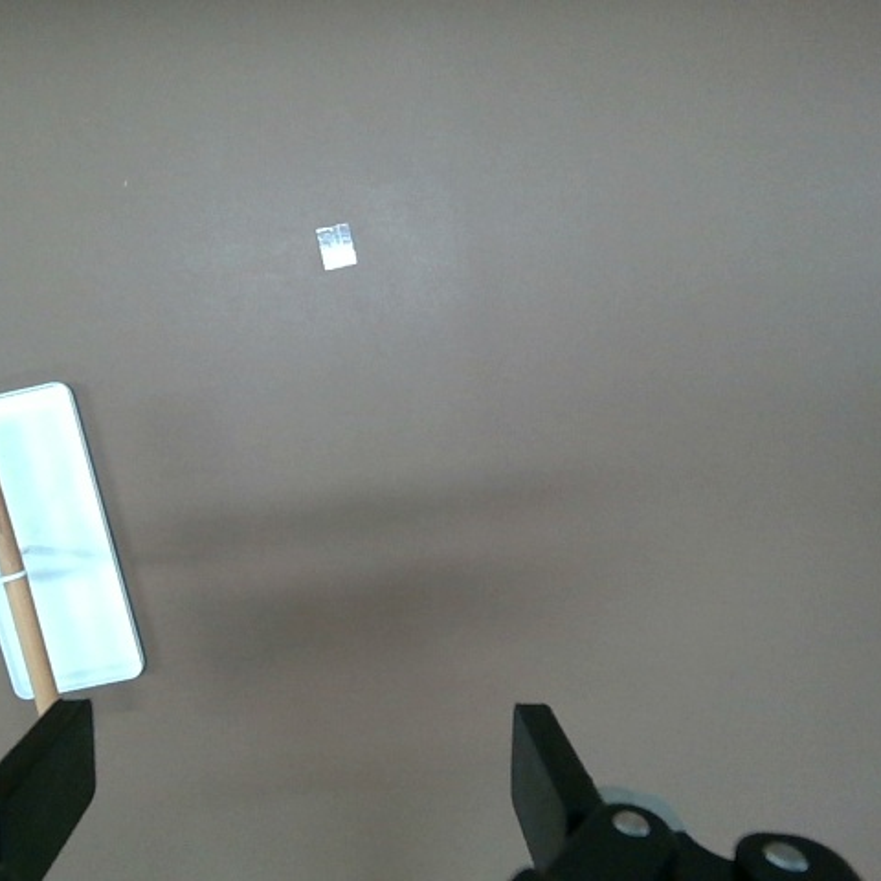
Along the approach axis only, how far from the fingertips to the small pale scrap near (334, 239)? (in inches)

14.8

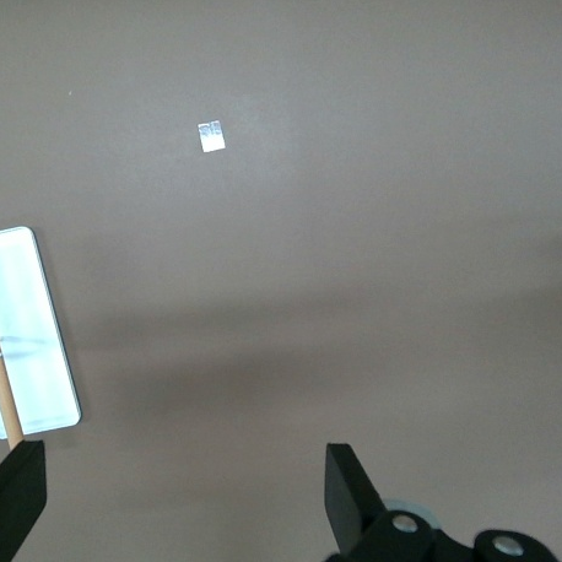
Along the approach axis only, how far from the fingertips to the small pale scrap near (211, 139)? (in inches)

14.7

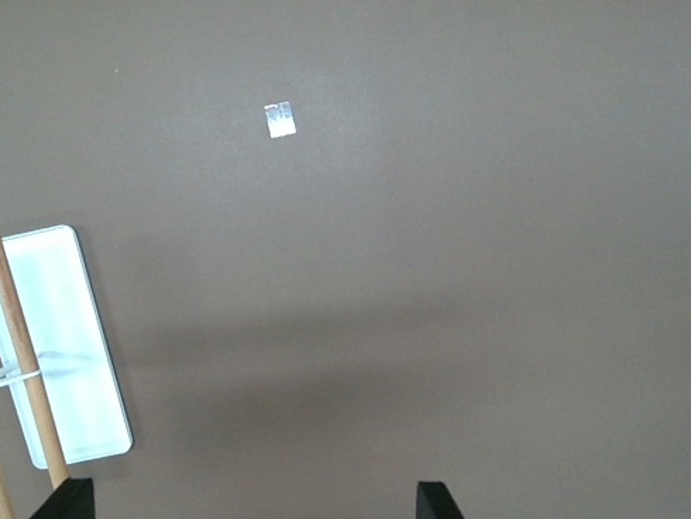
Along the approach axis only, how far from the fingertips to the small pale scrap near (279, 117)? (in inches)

14.6

